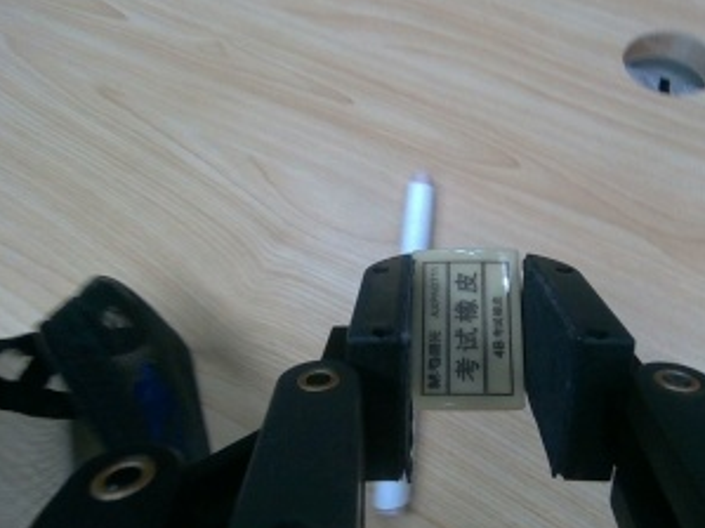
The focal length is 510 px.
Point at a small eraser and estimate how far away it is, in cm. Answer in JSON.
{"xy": [468, 371], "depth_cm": 9.5}
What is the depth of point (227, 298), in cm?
22.9
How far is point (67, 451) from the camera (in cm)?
20.1
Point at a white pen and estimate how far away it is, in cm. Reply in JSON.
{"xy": [394, 503], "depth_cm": 17.4}
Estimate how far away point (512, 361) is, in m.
0.096
